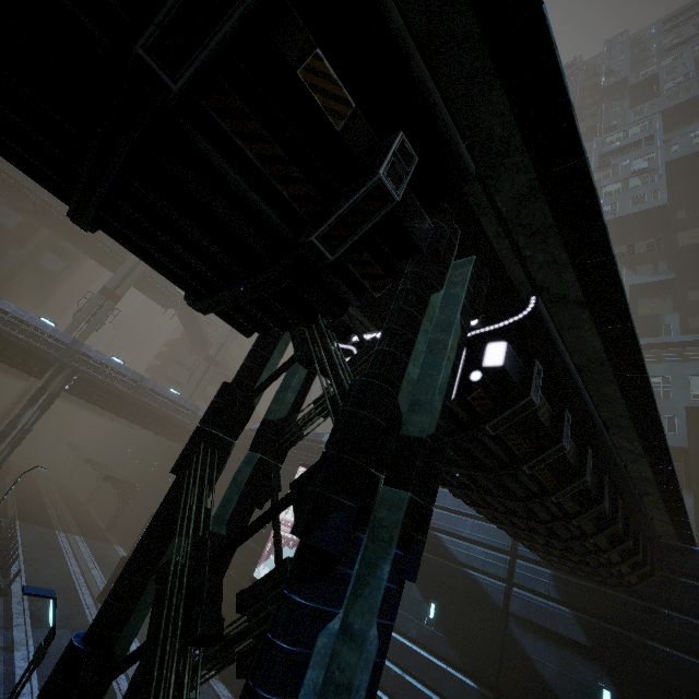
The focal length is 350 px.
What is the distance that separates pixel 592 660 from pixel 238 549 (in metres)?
19.3

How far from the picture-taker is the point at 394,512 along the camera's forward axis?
309 centimetres

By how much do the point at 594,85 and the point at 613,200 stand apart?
32.1 metres

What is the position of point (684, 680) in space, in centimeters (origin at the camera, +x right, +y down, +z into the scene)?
(881, 872, 920)

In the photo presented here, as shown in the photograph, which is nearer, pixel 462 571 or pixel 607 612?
pixel 607 612

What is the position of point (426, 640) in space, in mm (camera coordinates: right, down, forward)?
(2981, 11269, 13531)

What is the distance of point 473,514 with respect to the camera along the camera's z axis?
1488 cm

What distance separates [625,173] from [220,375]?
5480 cm

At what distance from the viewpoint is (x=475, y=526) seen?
14539 mm

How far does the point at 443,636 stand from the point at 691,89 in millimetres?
57371

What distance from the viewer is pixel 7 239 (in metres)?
44.9

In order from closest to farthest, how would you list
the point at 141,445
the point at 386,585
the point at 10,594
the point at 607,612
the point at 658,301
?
the point at 386,585
the point at 607,612
the point at 10,594
the point at 658,301
the point at 141,445

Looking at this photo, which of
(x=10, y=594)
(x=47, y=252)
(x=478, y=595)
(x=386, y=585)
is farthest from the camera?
(x=47, y=252)

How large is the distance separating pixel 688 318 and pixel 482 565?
106ft

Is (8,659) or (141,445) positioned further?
(141,445)

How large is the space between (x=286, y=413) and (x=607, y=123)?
61682 mm

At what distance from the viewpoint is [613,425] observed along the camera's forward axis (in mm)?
6750

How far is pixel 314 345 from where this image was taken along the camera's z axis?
4242 mm

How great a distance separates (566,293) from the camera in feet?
14.7

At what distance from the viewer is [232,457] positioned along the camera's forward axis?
2978cm

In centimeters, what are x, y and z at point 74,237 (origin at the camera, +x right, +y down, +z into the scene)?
(-3242, -1321, 4125)

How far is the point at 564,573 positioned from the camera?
12094mm

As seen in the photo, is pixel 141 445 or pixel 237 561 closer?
pixel 237 561
